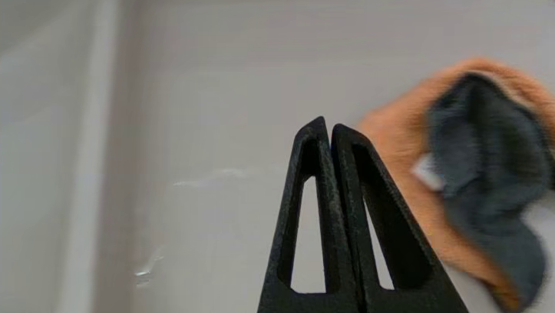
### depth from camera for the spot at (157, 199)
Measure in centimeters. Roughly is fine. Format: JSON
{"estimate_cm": 31}

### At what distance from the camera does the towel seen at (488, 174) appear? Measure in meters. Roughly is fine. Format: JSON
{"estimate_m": 0.30}

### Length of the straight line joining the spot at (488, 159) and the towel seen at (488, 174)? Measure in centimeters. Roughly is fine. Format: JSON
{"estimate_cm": 1}

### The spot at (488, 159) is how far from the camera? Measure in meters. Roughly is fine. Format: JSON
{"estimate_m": 0.30}

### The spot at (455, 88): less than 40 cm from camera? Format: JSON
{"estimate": true}

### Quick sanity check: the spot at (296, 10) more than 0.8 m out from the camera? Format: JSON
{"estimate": false}

